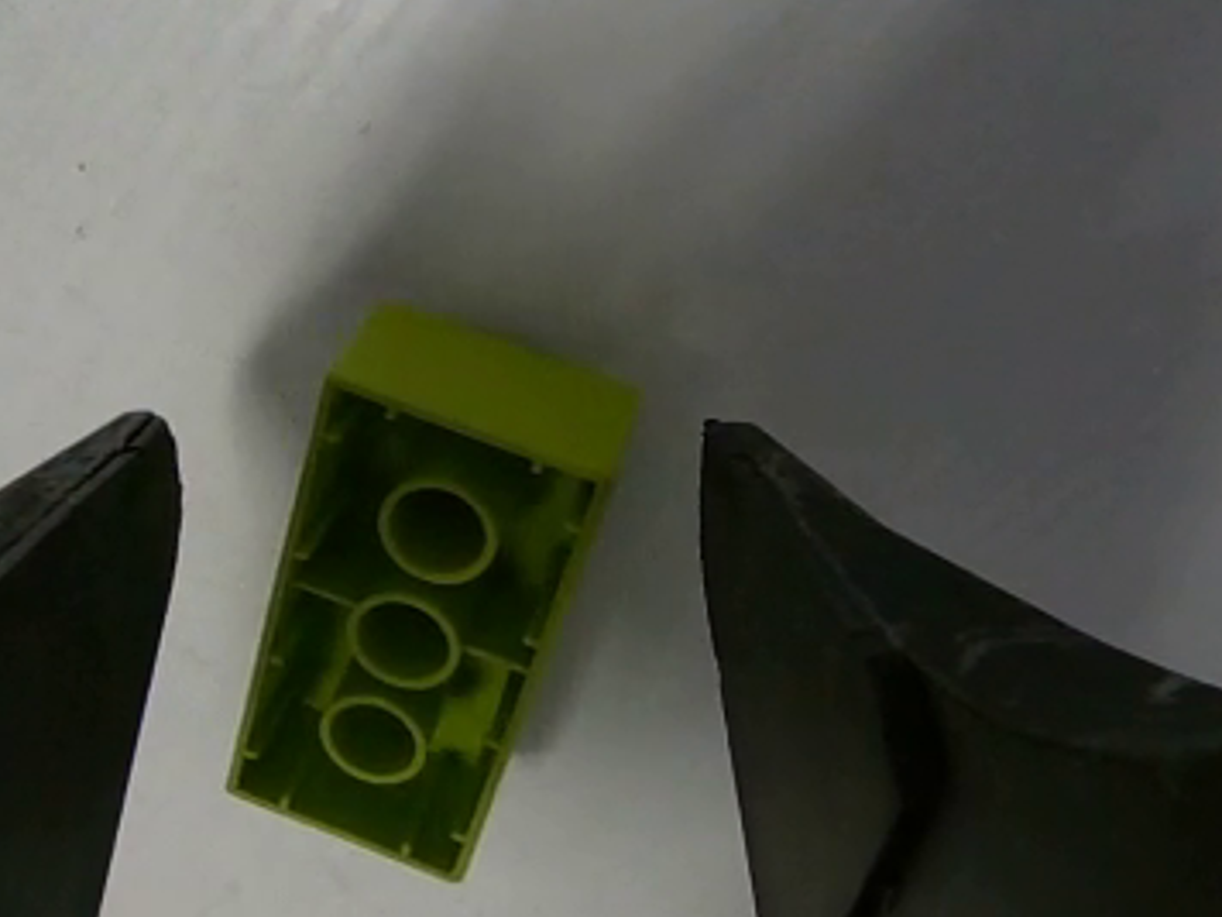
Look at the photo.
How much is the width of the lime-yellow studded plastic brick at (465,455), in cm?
The lime-yellow studded plastic brick at (465,455): about 3.1 cm.

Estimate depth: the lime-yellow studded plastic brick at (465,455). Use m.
It's roughly 0.150 m from the lens.

